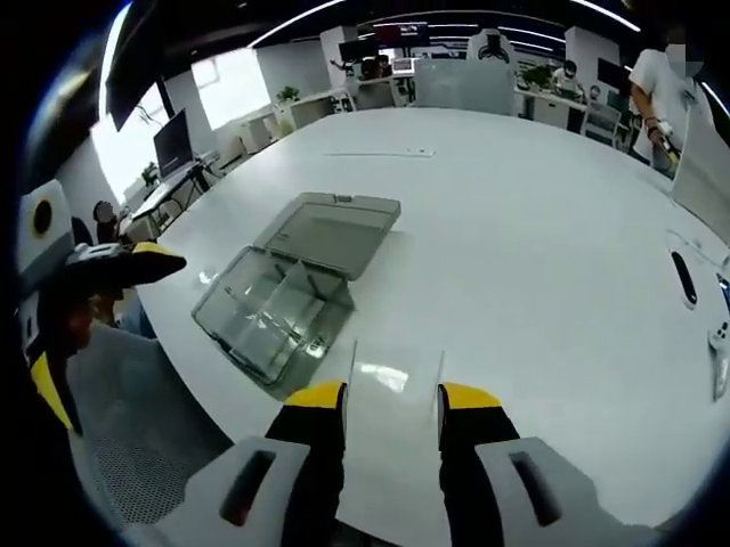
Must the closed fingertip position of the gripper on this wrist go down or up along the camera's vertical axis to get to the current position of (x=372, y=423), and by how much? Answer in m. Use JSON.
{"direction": "down", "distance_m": 0.061}

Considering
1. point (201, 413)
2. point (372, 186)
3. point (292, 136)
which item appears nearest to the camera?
point (201, 413)

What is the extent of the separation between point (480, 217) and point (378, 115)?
2.767 ft

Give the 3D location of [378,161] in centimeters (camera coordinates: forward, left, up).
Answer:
(48.7, 1.2, 25.8)

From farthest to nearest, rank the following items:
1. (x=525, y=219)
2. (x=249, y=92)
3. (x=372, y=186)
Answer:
(x=249, y=92), (x=372, y=186), (x=525, y=219)

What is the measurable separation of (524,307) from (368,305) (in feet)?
0.522

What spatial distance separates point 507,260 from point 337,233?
0.199m

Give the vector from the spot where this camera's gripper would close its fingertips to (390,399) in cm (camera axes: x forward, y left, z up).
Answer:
(5.2, 0.5, -4.4)

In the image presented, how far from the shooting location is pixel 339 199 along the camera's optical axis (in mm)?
311

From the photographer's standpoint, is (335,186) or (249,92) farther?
(249,92)

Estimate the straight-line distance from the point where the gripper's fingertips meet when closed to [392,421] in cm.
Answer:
7.1

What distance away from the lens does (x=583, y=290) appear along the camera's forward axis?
206 millimetres

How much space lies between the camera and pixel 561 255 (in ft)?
0.797

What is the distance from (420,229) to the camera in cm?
31.0

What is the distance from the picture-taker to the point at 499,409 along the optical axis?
0.232 ft

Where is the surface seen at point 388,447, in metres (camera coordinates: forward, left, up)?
(0.153, -0.004, -0.131)

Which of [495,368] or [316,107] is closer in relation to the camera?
[495,368]

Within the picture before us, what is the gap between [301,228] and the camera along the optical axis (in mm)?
288

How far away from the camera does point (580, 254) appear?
23.8 cm

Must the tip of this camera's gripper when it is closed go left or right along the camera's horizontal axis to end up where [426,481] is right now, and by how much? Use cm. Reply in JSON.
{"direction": "right", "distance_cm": 2.0}

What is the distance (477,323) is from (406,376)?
8.2 centimetres

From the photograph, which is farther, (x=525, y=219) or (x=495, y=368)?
(x=525, y=219)

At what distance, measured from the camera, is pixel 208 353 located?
229mm

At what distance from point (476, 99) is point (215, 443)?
4.554 ft

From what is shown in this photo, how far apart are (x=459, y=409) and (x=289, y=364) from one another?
5.19 inches

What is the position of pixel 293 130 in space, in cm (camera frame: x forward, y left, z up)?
(323.6, 148.6, 244.8)

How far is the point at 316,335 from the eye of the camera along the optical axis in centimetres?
19.1
